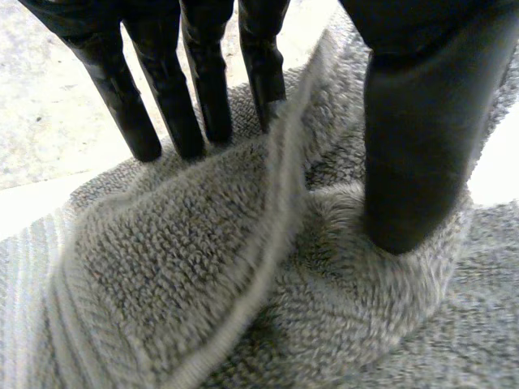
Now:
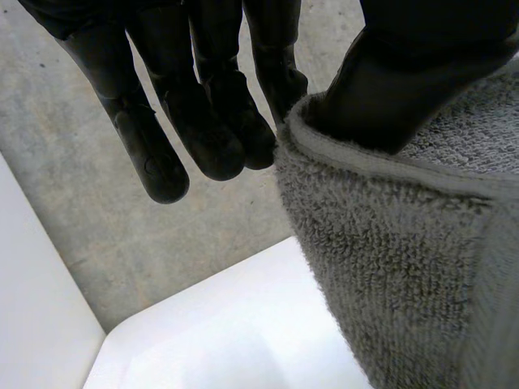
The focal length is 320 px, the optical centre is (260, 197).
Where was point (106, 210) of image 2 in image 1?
out of view
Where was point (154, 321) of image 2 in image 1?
out of view
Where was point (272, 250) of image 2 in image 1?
[53, 181]
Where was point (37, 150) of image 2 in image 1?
out of view
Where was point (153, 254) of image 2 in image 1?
out of view
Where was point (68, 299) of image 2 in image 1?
out of view
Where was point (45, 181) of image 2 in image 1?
out of view
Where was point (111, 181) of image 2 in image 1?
out of view
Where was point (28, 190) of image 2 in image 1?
out of view
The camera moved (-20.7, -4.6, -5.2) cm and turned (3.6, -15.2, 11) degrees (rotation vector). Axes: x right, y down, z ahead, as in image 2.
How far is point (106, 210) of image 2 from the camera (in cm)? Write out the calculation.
Match in image 1: out of view, so can't triangulate
Estimated depth ≈ 57.6 cm
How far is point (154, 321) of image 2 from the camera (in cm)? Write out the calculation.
Match in image 1: out of view, so can't triangulate
Estimated depth ≈ 53.8 cm
